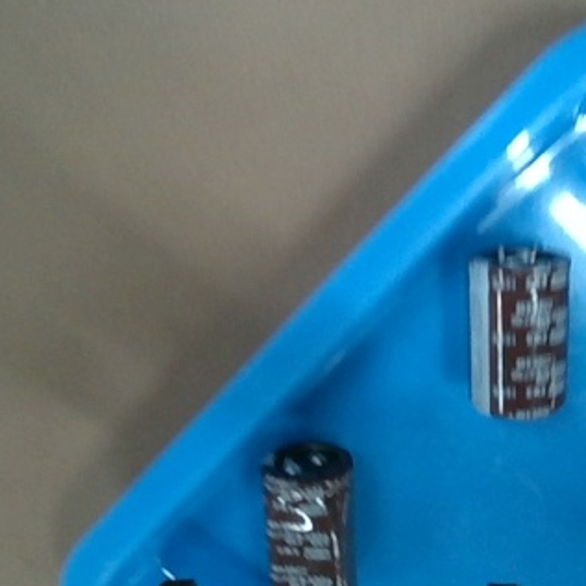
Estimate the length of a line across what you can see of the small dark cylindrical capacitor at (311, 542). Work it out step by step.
Actual size: about 2.6 cm
Endpoints: (271, 544), (352, 541)
Size in the image = sqrt((352 - 271)^2 + (544 - 541)^2) = 81 px
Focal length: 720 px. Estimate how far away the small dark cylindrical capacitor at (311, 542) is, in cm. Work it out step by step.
Distance = focal length * actual size / size in the image = 720 * 2.6 / 81 = 23.1 cm
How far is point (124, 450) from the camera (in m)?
0.24
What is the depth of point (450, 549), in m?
0.26
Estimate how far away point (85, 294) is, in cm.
22.6
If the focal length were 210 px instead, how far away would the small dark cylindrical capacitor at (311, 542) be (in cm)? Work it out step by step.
Distance = focal length * actual size / size in the image = 210 * 2.6 / 81 = 6.7 cm
